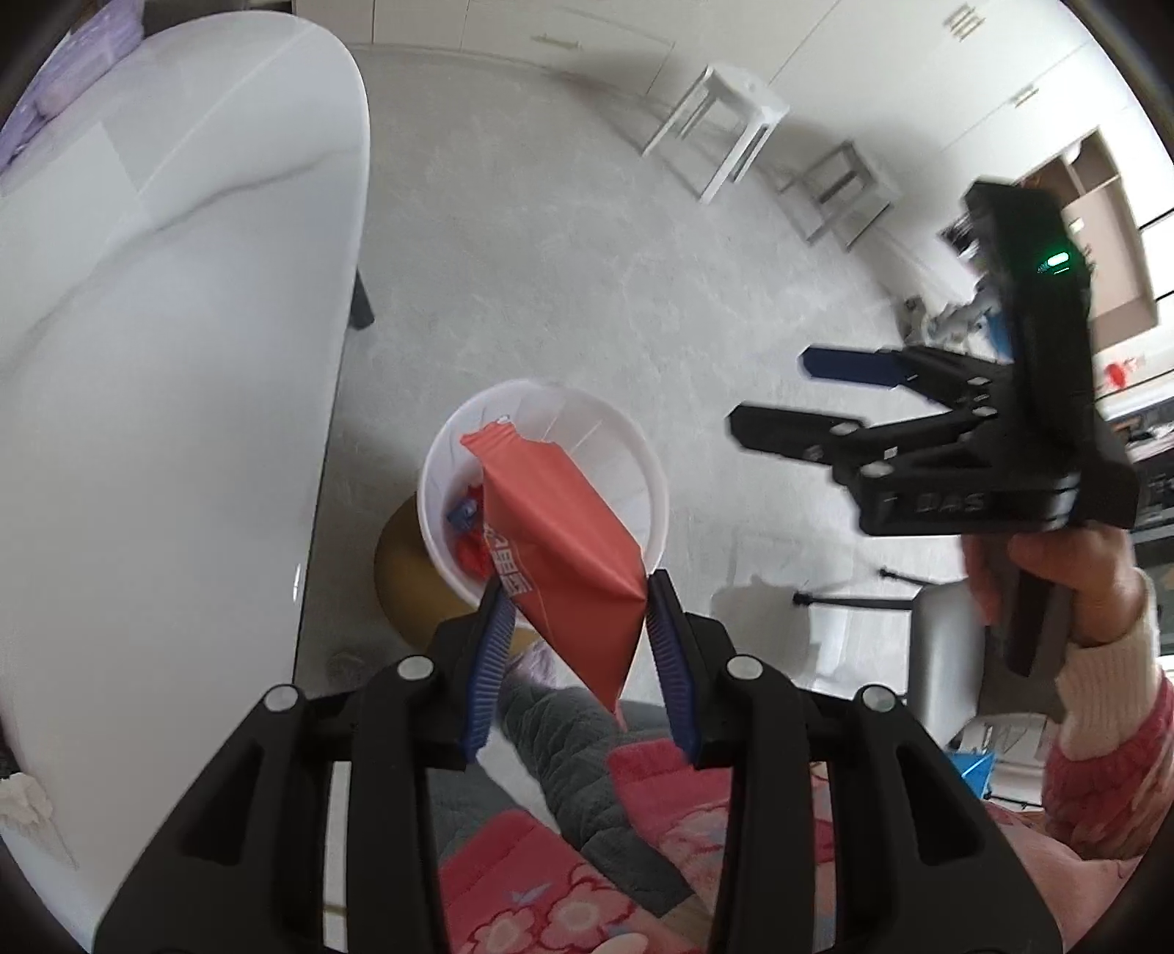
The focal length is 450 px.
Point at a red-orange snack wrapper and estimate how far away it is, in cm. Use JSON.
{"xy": [564, 555], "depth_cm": 10.0}
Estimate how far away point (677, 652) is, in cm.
8.2
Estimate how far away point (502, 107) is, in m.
1.173
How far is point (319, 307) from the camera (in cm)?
19.1
